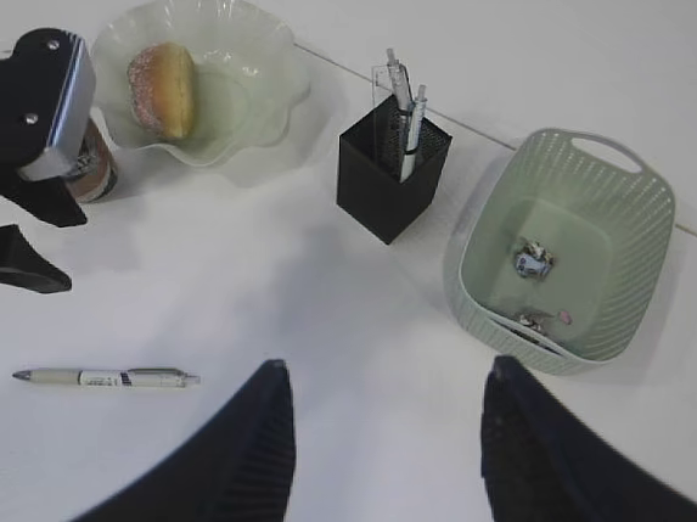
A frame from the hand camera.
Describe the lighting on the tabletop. The tabletop is evenly lit with soft light and only faint shadows.
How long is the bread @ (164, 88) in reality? Along its longest axis, the bread @ (164, 88) measures 10.1 cm.
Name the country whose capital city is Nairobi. Nairobi is the capital city of Kenya.
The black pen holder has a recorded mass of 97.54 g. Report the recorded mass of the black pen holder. The recorded mass of the black pen holder is 97.54 g.
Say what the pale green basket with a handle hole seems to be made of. The basket seems to be made of plastic.
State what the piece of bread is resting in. The bread is resting in a pale dish with a wavy edge.
